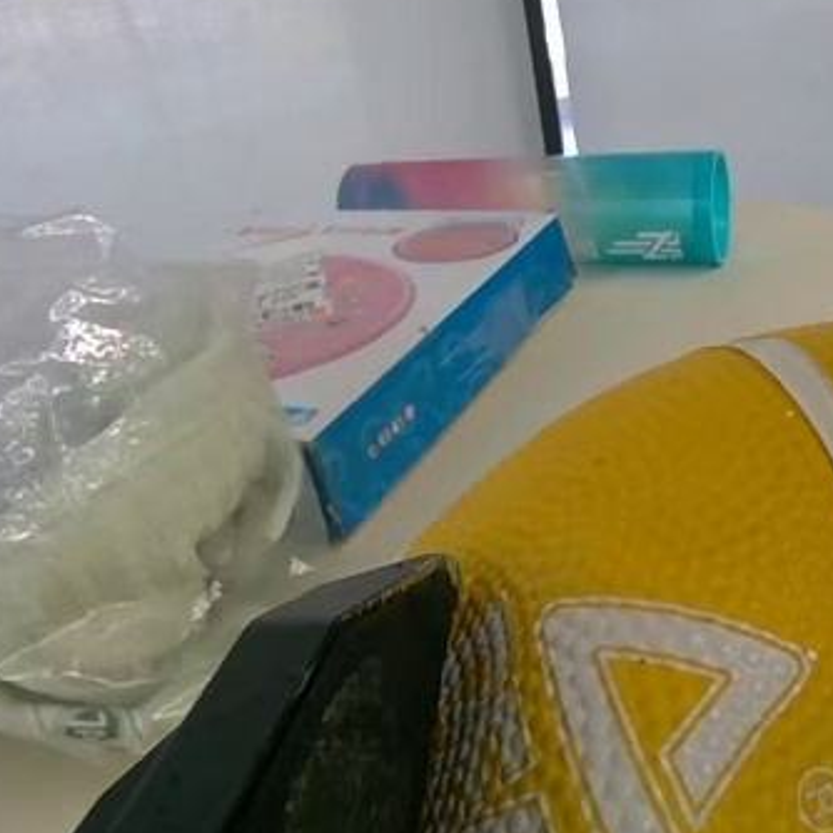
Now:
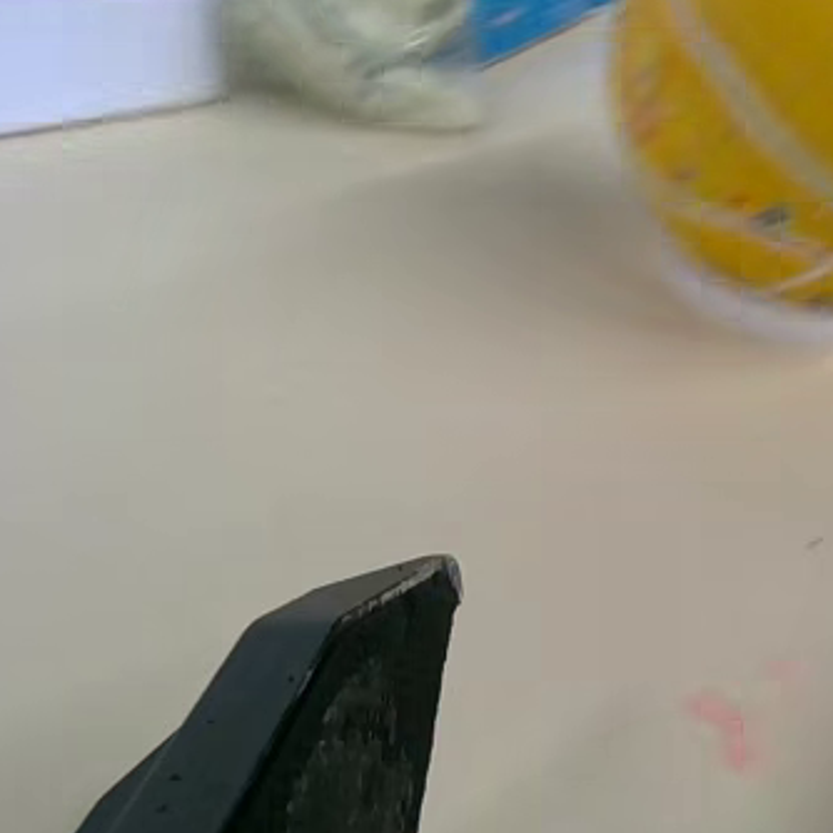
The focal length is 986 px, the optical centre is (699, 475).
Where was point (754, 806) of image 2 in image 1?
out of view
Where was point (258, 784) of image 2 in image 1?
on the gripper
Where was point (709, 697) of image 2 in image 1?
out of view
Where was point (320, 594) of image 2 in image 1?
on the gripper
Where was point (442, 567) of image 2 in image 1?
on the gripper
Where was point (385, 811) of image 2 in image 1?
on the gripper
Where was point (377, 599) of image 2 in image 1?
on the gripper
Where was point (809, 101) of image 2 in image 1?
out of view
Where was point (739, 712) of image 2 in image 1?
out of view
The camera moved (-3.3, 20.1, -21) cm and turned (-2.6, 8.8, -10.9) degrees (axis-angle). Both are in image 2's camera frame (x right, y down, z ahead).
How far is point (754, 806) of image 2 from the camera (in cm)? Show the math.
In image 1: out of view, so can't triangulate
Estimated depth ≈ 19.8 cm
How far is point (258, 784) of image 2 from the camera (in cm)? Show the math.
In image 1: it moves with the camera, so can't triangulate
Estimated depth ≈ 5.9 cm
